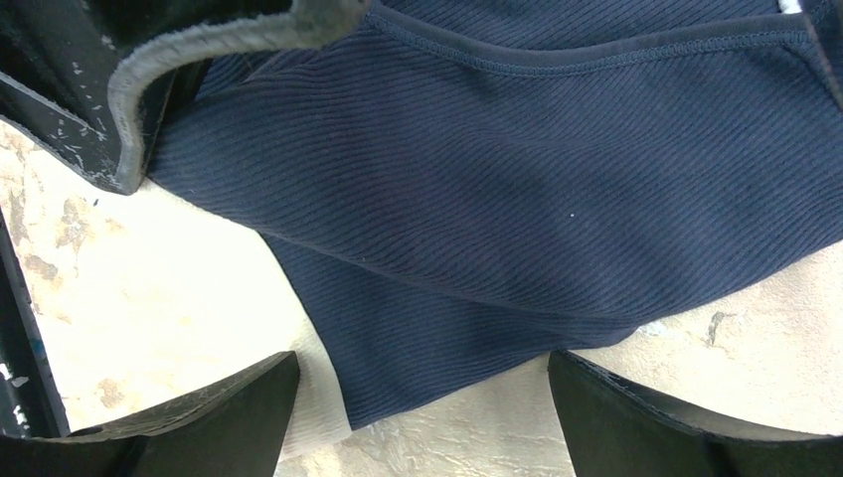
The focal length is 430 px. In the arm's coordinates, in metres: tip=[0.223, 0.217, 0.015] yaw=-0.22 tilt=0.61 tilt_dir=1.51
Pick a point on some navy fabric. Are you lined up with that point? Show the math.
Navy fabric: pixel (504, 199)
Spot straight below the gripper: (423, 344)
Error right in the picture ~ 0.026 m
Error up in the picture ~ 0.051 m
Picture right, in the arm's axes = (cos(yaw), sin(yaw)) = (cos(-0.22), sin(-0.22)) = (0.976, -0.218)
Picture up, in the arm's axes = (-sin(yaw), cos(yaw)) = (0.218, 0.976)
Move = error right * picture right + error up * picture up = 0.026 * (0.976, -0.218) + 0.051 * (0.218, 0.976) = (0.036, 0.044) m
New position = tip + move = (0.223, 0.217) + (0.036, 0.044) = (0.259, 0.261) m
Length of the move = sqrt(0.036**2 + 0.044**2) = 0.057 m
Lined up (within 0.02 m)? 0.057 >= 0.02, so no
